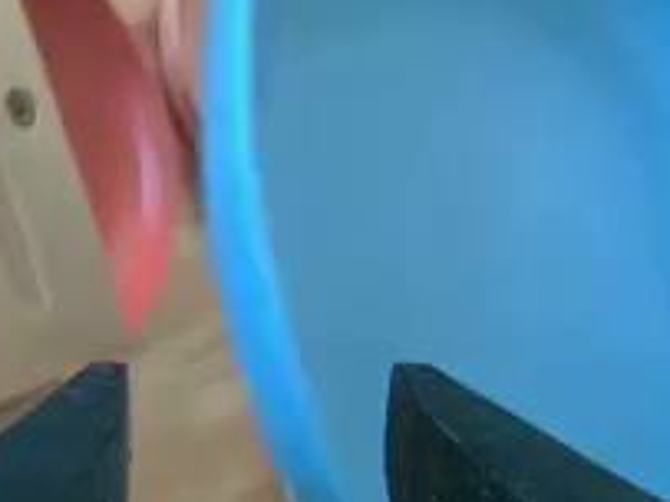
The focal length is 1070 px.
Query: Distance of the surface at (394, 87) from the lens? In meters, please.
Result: 0.197
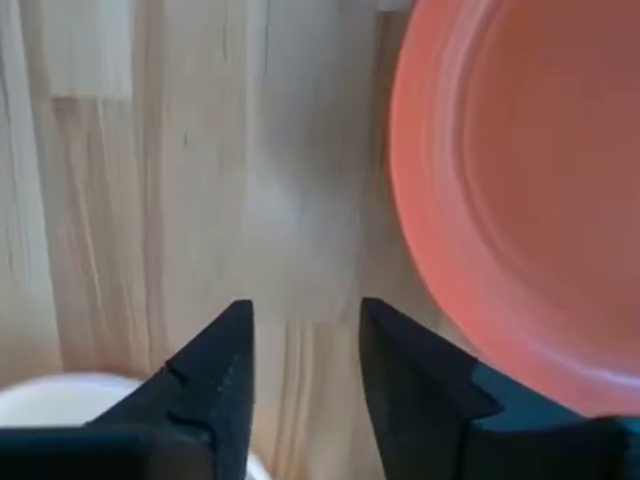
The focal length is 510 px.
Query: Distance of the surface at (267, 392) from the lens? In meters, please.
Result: 0.225
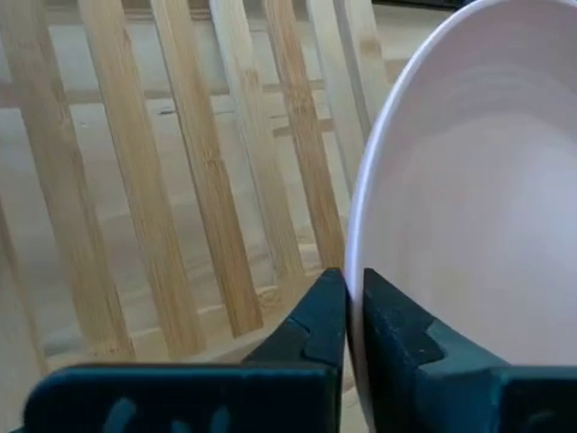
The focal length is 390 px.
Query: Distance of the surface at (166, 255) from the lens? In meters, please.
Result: 0.163
